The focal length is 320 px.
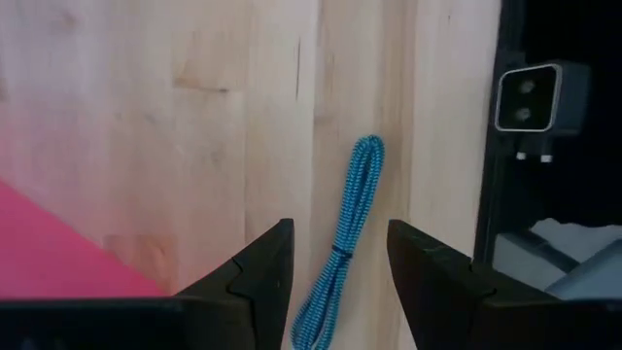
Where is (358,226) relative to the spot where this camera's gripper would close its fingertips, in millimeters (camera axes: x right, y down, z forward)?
(20, 14, 107)

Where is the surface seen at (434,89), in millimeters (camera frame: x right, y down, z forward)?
(89, -65, 230)

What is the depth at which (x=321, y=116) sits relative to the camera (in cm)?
21.5

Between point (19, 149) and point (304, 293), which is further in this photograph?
point (304, 293)

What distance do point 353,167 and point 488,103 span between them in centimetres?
12.2

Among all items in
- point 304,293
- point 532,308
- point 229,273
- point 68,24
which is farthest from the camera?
point 304,293

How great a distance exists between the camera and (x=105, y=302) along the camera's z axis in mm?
35

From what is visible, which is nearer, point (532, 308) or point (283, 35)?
point (532, 308)

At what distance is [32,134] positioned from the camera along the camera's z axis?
179 millimetres

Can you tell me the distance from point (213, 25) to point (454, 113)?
0.588ft

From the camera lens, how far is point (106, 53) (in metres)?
0.18

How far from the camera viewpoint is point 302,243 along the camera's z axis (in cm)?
22.6

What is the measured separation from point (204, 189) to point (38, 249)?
0.10 m

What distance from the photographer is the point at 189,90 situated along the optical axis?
0.635 feet

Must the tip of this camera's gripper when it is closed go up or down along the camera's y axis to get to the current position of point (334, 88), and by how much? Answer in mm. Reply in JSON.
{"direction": "up", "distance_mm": 80}

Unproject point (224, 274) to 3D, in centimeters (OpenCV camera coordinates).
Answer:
(-1.9, 2.0, 6.6)

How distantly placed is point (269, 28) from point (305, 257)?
156 millimetres

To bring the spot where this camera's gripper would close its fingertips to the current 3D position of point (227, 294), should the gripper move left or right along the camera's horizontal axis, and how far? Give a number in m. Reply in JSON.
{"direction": "left", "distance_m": 0.026}

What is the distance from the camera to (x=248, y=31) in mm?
196

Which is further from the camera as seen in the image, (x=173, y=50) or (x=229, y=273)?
(x=173, y=50)

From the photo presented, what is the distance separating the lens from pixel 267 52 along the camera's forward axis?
0.20 metres

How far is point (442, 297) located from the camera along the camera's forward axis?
70 mm

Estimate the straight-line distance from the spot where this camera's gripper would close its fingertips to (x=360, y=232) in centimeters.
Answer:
11.2

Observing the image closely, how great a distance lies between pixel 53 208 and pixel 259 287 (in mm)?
192

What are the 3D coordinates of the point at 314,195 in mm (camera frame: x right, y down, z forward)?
(0, 13, 223)

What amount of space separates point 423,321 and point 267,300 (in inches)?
1.62

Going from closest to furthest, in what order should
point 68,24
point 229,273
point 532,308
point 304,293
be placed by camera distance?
point 532,308 → point 229,273 → point 68,24 → point 304,293
